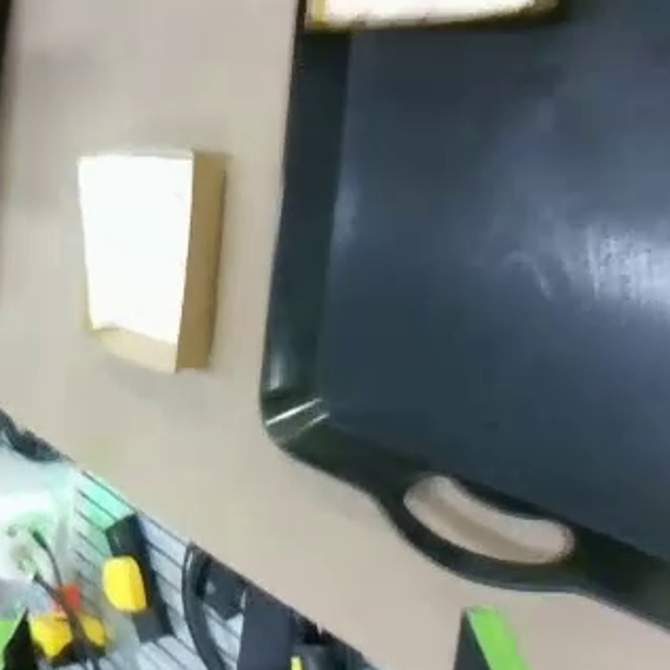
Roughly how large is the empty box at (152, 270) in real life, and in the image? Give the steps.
Real size ≈ 14.8 cm
Endpoints: (152, 151), (152, 368)
Apparent size = 368 − 151 = 217 px
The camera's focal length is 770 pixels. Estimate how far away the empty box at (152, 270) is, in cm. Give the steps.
Distance = focal length × real size ÷ apparent size = 770 × 14.8 ÷ 217 = 52.5 cm
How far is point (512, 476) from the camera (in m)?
0.334
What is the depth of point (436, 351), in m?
0.359
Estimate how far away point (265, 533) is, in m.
0.480
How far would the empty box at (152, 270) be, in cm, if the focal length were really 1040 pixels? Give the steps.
Distance = focal length × real size ÷ apparent size = 1040 × 14.8 ÷ 217 = 70.9 cm
